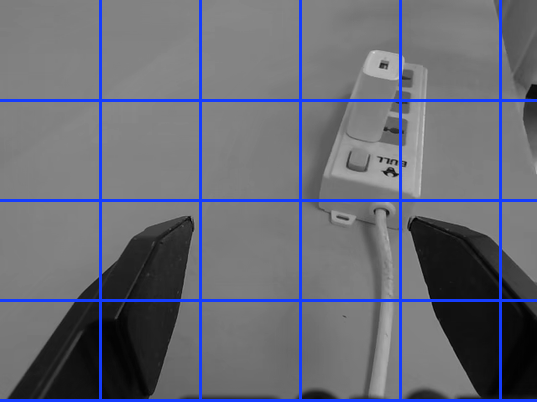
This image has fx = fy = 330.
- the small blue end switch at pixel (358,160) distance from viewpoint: 19.7 centimetres
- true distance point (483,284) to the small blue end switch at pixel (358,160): 13.6 centimetres
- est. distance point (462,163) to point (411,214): 9.1 centimetres
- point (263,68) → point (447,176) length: 20.6 centimetres
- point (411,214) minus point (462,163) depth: -5.3 centimetres
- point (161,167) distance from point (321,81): 18.0 centimetres
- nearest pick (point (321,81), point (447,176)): point (447,176)
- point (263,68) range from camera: 33.9 centimetres
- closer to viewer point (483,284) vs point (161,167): point (483,284)
